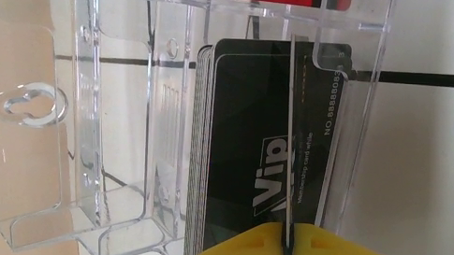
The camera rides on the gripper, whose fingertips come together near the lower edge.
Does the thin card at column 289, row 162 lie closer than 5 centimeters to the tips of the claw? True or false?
true

